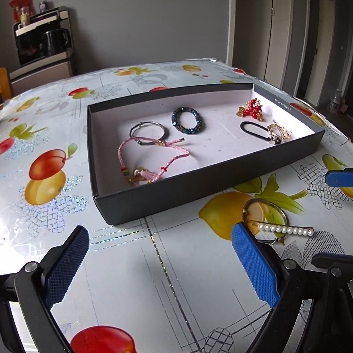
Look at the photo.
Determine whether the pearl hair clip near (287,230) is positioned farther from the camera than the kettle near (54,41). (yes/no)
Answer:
no
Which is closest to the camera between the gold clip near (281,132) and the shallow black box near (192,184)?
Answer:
Closer: the shallow black box
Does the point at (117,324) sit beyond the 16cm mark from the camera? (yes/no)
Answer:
no
